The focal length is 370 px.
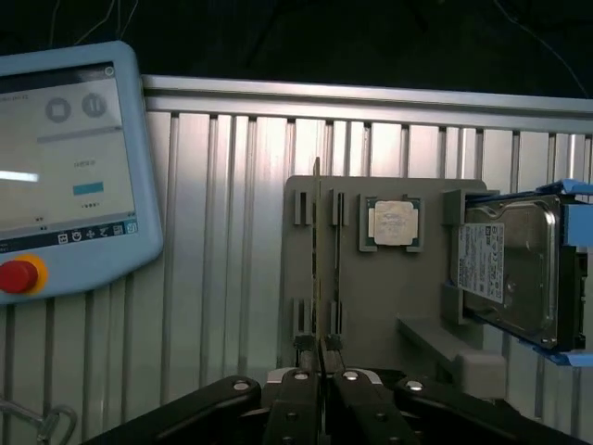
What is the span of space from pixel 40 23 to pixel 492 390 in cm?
161.9

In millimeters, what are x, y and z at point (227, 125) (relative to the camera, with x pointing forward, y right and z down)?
(375, -70, -104)

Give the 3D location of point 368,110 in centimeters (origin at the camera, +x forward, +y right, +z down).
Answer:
(38.1, 7.6, -12.2)

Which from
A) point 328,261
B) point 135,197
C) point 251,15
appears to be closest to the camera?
point 135,197

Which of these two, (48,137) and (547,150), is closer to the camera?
(48,137)

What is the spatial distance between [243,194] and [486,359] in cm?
25.6

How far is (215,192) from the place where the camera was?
375 millimetres

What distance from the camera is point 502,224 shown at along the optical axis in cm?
28.1

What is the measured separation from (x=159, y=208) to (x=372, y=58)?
1.06 metres

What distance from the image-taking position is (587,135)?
389 millimetres

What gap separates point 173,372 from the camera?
0.37m

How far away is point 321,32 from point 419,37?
1.075 feet

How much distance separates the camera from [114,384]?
37.2 cm

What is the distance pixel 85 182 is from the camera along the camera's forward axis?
1.118ft

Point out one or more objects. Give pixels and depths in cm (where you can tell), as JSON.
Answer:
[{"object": "ram", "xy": [318, 240]}, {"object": "teach pendant", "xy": [66, 166], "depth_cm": 34.1}, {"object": "hard drive", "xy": [514, 263], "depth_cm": 26.4}, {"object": "holder tray", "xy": [352, 297], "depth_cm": 37.1}]

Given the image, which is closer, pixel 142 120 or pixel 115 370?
pixel 142 120

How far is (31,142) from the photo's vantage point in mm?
341

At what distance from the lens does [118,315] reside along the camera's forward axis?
1.221ft
